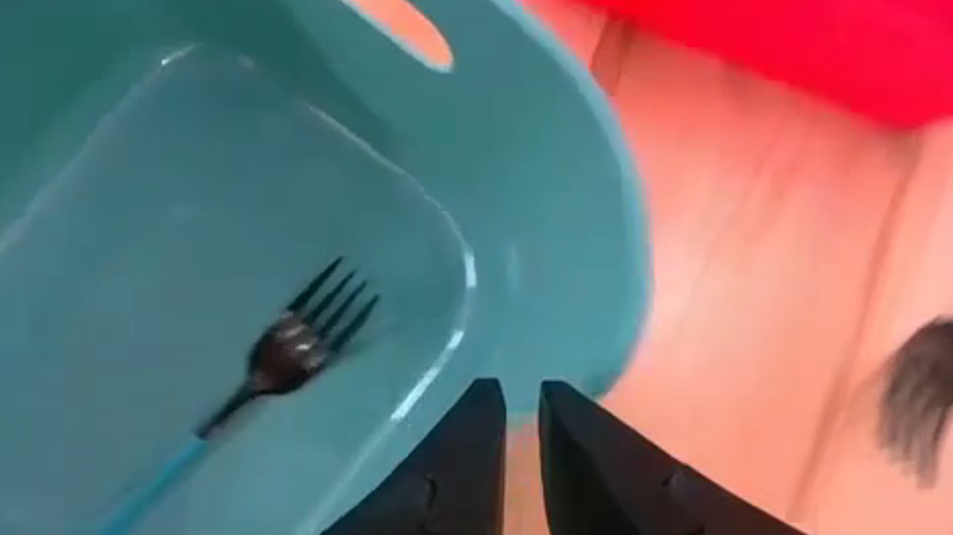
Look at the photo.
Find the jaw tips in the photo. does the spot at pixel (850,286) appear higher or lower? Higher.
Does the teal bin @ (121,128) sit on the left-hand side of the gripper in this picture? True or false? True.
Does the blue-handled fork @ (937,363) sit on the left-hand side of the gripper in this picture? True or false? False.
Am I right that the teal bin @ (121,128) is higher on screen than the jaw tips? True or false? True.
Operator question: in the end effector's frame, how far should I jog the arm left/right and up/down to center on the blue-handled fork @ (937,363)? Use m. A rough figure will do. 0.15 meters right; 0.05 meters down.
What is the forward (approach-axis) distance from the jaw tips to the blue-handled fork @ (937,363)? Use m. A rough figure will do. 0.11 meters.
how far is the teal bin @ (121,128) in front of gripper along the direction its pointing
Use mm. 132 millimeters.
